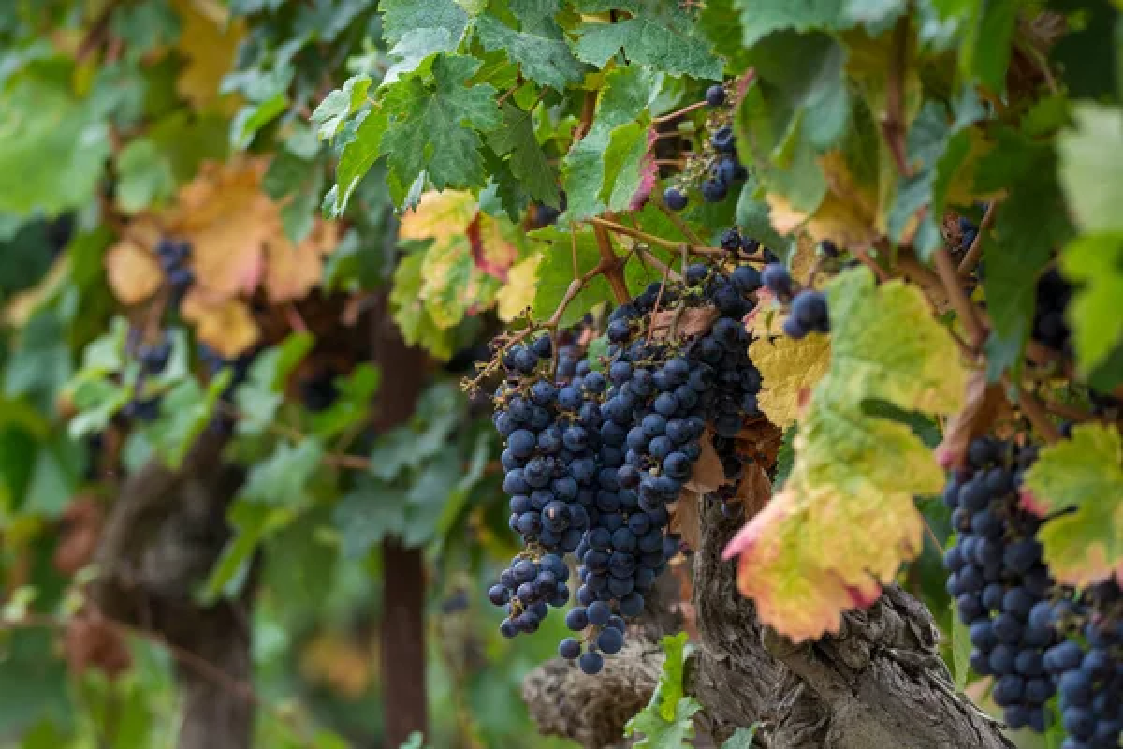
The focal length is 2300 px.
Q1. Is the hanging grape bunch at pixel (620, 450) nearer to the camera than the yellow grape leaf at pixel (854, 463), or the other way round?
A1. yellow grape leaf

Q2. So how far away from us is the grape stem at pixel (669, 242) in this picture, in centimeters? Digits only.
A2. 109.1

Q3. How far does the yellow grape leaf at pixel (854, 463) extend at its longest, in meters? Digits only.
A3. 0.144

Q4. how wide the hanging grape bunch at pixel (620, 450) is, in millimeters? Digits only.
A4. 119

